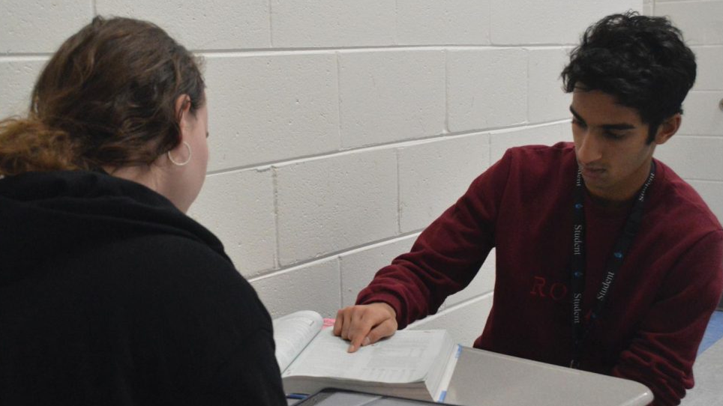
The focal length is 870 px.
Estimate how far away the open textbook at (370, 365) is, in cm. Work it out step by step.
Edge pixels: (282, 369), (452, 374)
Actual size ≈ 26.0 cm
Size in pixels = √((452 - 282)² + (374 - 369)²) = 170 px
Depth = focal length × actual size / size in pixels = 870 × 26.0 / 170 = 133.1 cm
